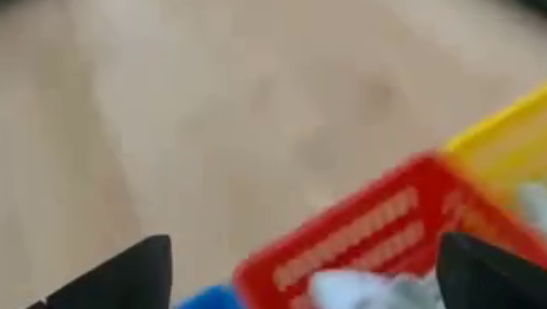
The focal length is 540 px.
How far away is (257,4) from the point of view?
463 millimetres

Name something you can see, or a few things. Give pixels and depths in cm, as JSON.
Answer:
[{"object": "red bin", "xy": [384, 259], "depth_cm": 26.9}]

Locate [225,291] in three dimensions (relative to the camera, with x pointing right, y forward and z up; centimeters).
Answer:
(-2.1, 22.8, -5.8)

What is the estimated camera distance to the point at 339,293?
9.08 inches

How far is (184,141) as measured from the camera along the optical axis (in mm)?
375

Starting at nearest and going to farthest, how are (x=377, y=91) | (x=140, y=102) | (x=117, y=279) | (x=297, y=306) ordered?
(x=117, y=279)
(x=297, y=306)
(x=377, y=91)
(x=140, y=102)

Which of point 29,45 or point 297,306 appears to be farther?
point 29,45

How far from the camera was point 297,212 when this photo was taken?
31.6 cm

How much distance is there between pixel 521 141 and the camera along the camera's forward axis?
0.887ft

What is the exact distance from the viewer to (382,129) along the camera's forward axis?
1.123ft

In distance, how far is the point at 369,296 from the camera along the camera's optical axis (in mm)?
228

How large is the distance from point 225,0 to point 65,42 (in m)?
0.154

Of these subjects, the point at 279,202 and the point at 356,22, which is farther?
the point at 356,22

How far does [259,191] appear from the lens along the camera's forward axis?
332mm

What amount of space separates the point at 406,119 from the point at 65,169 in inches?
9.35

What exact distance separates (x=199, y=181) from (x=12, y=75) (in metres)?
0.245

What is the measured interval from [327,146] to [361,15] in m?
0.132

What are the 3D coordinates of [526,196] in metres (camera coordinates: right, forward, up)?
(0.127, 0.276, -0.021)
